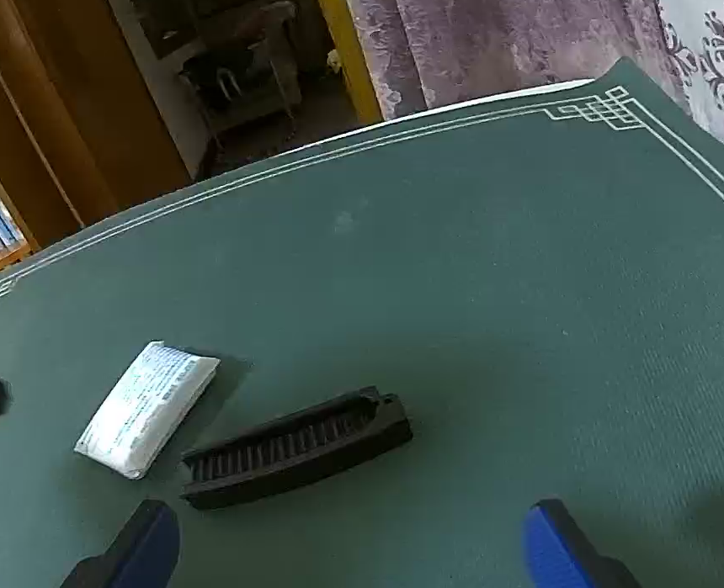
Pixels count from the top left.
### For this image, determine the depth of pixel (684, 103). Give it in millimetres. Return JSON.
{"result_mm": 342}

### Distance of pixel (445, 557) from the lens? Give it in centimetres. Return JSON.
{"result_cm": 16.4}

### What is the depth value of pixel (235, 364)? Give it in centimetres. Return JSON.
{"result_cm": 27.5}

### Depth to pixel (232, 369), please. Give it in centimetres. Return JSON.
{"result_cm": 27.3}

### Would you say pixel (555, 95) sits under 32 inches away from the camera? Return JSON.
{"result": true}

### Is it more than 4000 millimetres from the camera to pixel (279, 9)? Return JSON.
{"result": false}

